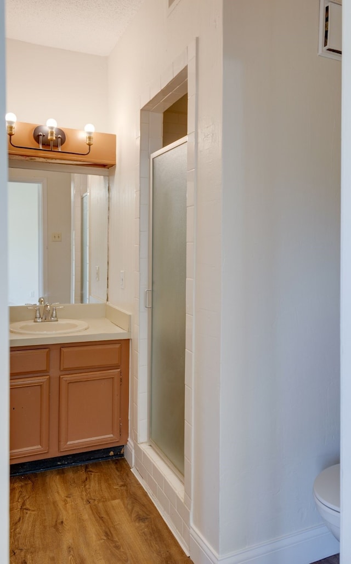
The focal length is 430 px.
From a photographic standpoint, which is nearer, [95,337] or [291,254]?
[291,254]

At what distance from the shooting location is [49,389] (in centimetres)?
258

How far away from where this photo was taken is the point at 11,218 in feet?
9.39

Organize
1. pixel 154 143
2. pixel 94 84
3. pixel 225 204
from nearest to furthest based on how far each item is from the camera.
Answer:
pixel 225 204
pixel 154 143
pixel 94 84

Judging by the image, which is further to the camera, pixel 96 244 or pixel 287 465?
pixel 96 244

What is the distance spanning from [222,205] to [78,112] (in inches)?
75.5

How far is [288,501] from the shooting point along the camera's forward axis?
1.77 metres

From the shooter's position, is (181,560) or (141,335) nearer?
(181,560)

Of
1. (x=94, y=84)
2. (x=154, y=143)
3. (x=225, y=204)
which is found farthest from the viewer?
(x=94, y=84)

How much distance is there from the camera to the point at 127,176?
9.03 feet

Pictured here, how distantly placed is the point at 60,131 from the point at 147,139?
70 centimetres

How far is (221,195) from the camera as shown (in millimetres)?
1601

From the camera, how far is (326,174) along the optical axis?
183 centimetres

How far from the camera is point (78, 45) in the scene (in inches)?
115

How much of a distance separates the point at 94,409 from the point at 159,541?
0.93 metres

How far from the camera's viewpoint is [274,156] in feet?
5.57

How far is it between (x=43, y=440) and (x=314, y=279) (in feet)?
6.08

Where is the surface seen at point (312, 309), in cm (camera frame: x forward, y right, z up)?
(182, 59, -12)

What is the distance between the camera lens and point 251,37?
1615mm

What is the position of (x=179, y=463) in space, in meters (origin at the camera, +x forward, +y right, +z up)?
(2.15, 0.02, -0.91)

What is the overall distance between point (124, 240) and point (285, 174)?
4.51 ft

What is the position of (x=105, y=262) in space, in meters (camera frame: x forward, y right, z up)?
(3.14, -0.52, 0.15)

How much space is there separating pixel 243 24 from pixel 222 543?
197 centimetres
